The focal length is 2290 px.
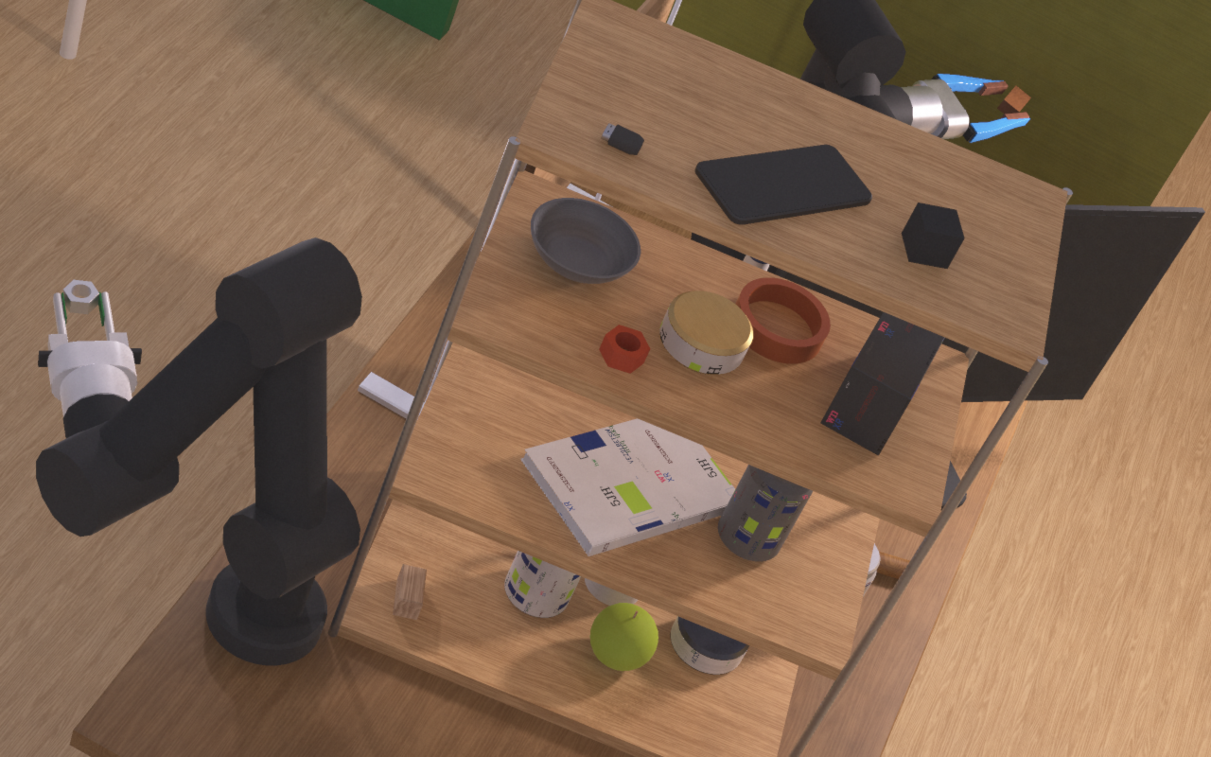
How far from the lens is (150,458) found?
7.194 ft

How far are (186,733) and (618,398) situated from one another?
56.6cm

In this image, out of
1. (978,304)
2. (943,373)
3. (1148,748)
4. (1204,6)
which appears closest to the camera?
(978,304)

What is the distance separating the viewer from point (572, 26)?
6.879ft

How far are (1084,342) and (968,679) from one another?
872mm

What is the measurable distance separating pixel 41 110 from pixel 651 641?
1789 mm

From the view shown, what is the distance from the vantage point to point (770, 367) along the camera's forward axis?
220.3cm

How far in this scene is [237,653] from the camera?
2349mm

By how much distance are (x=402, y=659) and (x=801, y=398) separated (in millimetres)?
539

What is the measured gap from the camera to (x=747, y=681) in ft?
8.288

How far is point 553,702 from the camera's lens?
2.422m

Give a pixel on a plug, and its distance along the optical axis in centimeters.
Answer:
(623, 139), 198.0 centimeters

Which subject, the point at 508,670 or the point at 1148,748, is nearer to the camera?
the point at 508,670

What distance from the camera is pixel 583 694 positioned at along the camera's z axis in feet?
8.013

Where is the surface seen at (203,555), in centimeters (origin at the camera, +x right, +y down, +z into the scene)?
(-56.5, 25.0, 322.7)

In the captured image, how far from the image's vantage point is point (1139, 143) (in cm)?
288.3

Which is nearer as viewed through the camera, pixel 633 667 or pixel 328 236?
pixel 633 667

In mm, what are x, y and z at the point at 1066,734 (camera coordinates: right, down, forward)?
(705, 544, 3503)
